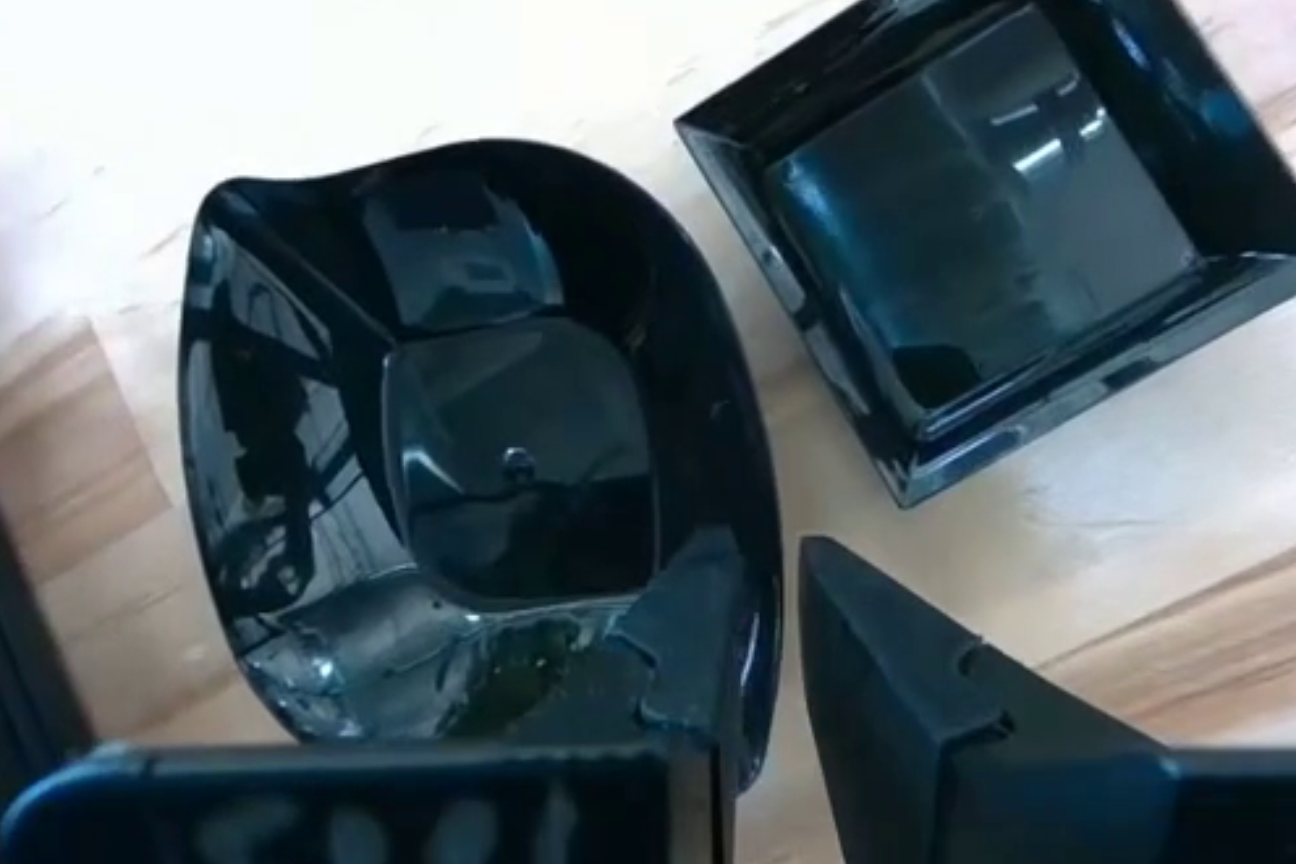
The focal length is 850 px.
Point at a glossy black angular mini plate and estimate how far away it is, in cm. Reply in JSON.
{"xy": [1022, 213], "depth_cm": 12.1}
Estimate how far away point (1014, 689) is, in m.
0.066
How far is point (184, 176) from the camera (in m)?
0.153
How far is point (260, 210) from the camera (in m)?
0.122
